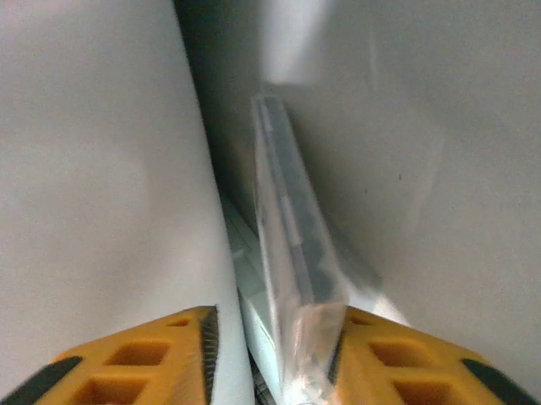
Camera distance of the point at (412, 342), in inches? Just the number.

2.8

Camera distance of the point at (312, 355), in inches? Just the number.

2.8

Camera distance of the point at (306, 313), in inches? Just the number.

2.4

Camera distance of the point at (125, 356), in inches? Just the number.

2.8

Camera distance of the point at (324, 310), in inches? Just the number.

2.4

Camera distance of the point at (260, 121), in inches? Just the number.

4.1

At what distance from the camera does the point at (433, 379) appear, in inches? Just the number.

2.3

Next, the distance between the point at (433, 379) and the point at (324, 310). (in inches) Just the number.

0.9

